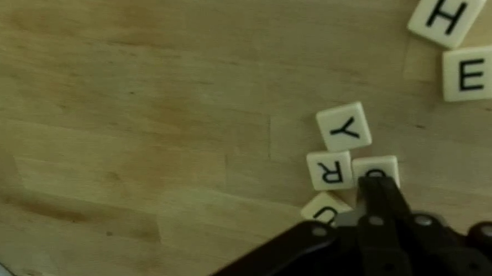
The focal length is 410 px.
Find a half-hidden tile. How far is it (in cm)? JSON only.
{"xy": [386, 164], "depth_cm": 16.9}
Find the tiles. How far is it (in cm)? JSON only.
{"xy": [344, 126], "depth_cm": 16.3}
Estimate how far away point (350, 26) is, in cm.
14.6
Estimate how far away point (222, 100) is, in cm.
17.3
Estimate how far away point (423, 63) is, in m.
0.147
